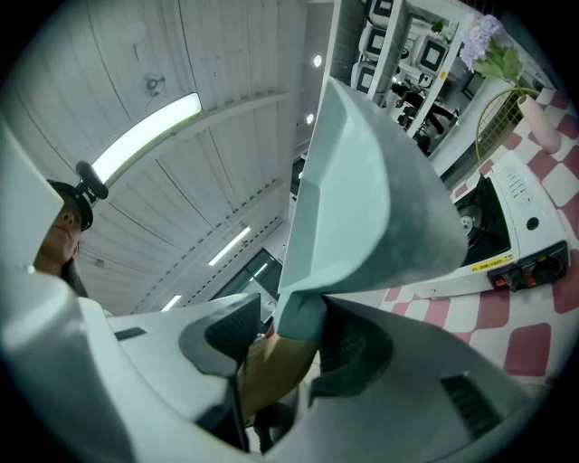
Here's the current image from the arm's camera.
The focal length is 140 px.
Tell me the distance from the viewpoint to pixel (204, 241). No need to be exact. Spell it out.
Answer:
eight feet
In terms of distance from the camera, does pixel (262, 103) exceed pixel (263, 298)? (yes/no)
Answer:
no
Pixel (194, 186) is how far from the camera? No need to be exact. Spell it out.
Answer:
six feet
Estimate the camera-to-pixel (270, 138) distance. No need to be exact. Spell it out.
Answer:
seven feet
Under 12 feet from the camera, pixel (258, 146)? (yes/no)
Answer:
yes
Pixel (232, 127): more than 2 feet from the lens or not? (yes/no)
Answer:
yes
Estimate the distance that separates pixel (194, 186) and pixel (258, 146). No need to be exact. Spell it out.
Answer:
four feet
